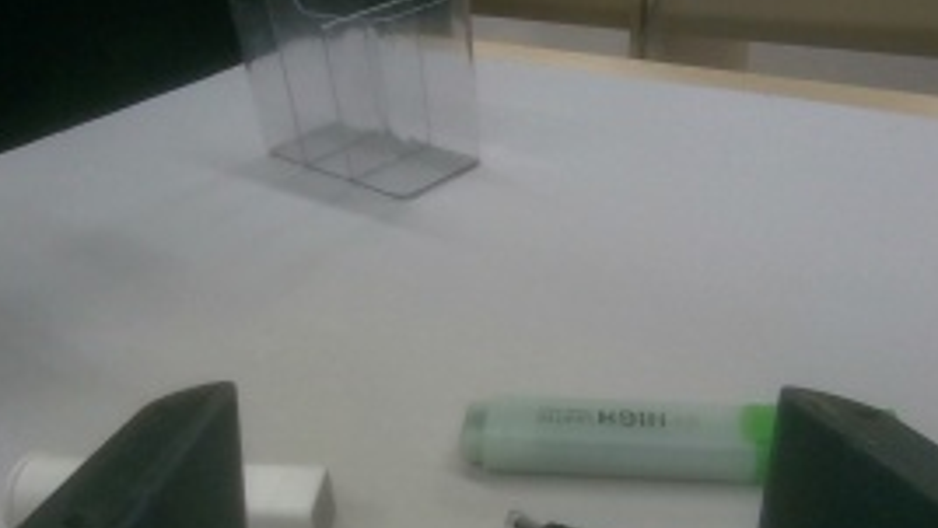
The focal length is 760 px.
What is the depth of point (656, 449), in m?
0.213
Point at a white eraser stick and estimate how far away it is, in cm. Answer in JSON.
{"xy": [288, 491], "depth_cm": 20.4}
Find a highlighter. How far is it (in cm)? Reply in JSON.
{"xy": [579, 438], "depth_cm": 21.8}
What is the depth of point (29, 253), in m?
0.383
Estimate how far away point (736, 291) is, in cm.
29.1
